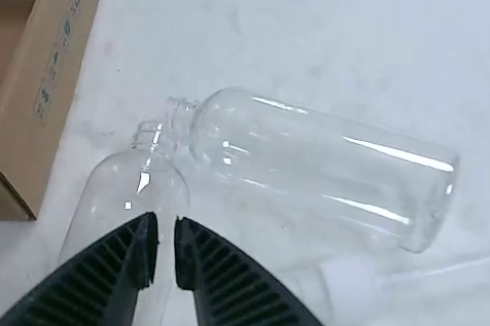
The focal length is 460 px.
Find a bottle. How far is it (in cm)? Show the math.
Pixel: (376, 179)
Edges: (169, 113), (447, 206)
Apparent size = √((447 - 169)² + (206 - 113)²) = 293 px
True size ≈ 13.9 cm
Depth = focal length · true size / apparent size = 460 · 13.9 / 293 = 21.8 cm
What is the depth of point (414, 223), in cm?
20.4
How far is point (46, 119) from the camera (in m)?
0.22
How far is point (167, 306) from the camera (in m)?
0.18
